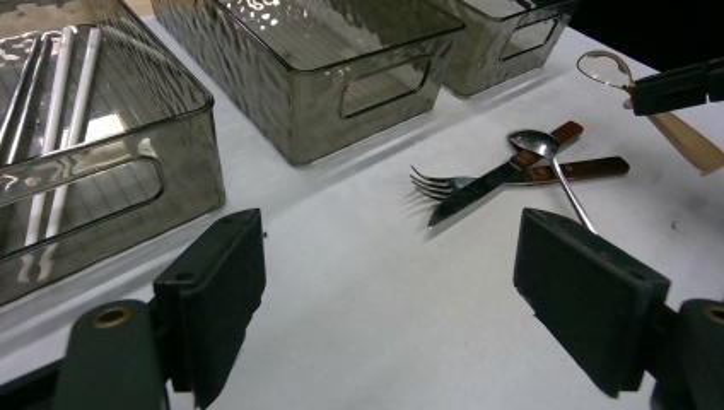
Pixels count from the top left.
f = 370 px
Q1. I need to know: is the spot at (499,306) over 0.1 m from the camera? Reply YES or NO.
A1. YES

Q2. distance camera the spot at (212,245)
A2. The spot at (212,245) sits about 7.8 cm away.

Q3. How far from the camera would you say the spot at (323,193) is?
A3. It's 25.2 cm away.

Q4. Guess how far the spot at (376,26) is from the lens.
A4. Roughly 34.7 cm from the viewpoint.

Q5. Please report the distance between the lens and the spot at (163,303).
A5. That's 6.5 cm.

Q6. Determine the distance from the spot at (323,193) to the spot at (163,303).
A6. That's roughly 18.9 cm.

